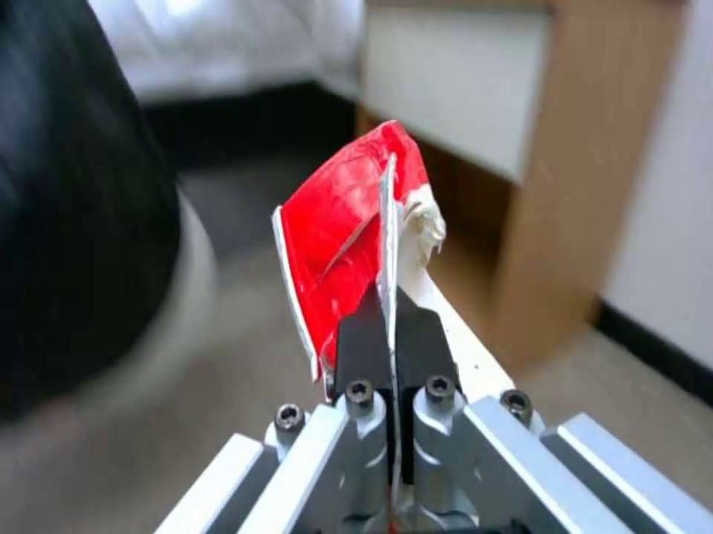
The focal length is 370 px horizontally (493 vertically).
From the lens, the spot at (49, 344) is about 9 inches away.
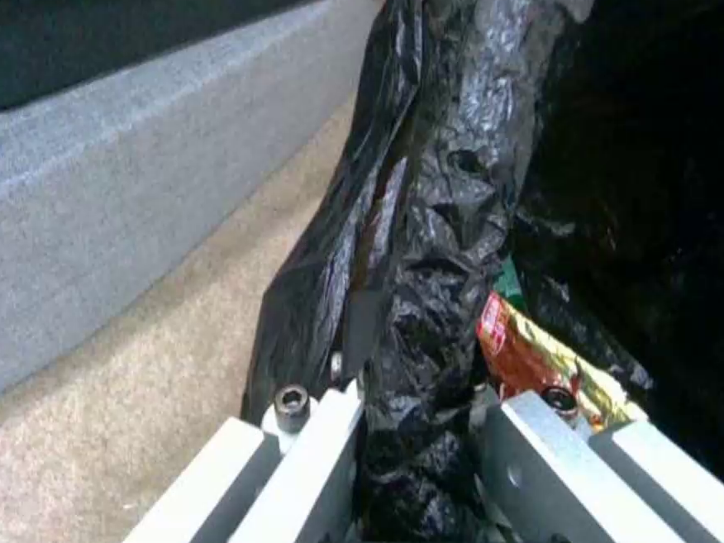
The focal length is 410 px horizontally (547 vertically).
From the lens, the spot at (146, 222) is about 15 inches away.
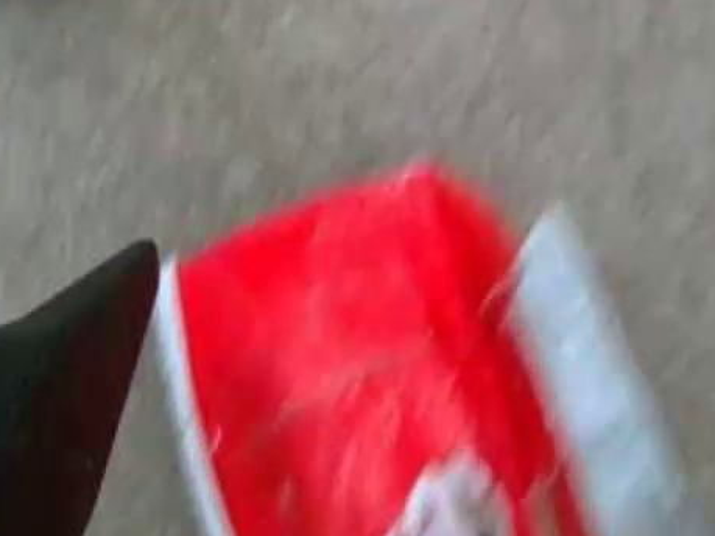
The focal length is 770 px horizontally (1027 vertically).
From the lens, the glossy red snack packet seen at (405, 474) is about 6 inches away.
